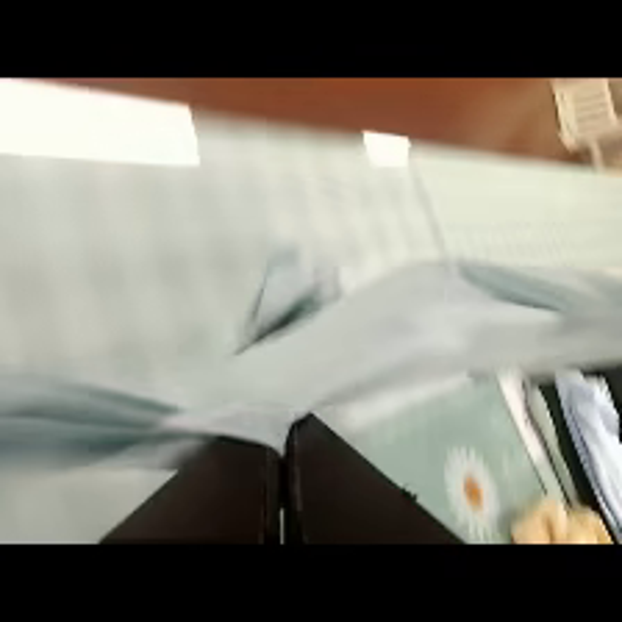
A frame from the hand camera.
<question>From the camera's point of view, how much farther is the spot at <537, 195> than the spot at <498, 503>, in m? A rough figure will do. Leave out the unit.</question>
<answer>0.47</answer>
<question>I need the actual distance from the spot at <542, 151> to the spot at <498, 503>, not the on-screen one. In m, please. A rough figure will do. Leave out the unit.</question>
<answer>0.90</answer>
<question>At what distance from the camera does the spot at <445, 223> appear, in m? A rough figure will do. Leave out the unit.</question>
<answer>1.08</answer>
